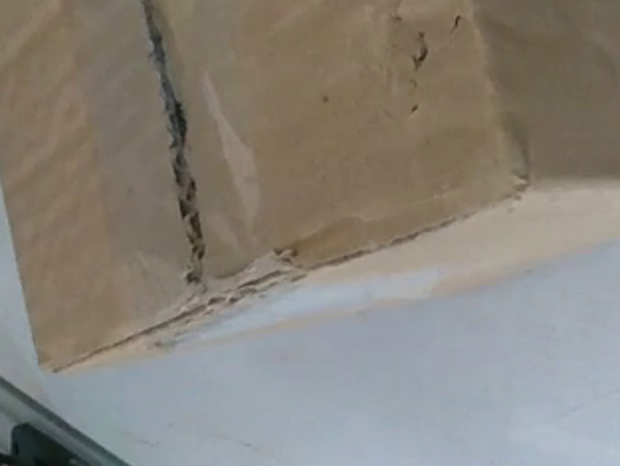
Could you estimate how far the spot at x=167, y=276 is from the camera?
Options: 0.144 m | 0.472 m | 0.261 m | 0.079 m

0.144 m

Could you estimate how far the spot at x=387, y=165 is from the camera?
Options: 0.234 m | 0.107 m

0.107 m

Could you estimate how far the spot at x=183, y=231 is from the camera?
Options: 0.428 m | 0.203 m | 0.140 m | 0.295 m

0.140 m

